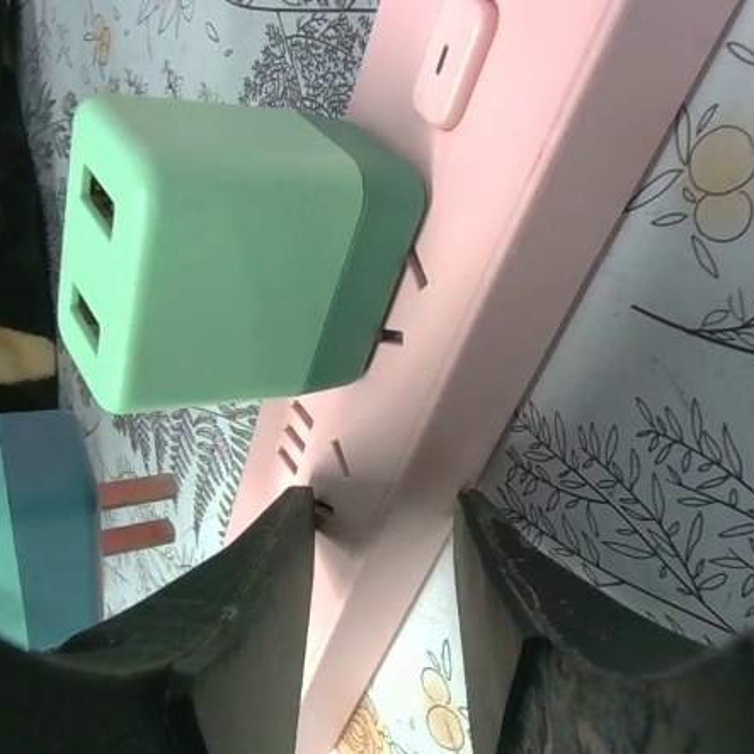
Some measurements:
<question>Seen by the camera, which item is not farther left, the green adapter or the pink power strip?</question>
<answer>The pink power strip</answer>
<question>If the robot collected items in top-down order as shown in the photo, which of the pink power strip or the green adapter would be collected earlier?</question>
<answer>The pink power strip</answer>
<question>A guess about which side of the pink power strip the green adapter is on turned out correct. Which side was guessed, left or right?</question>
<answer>Left</answer>
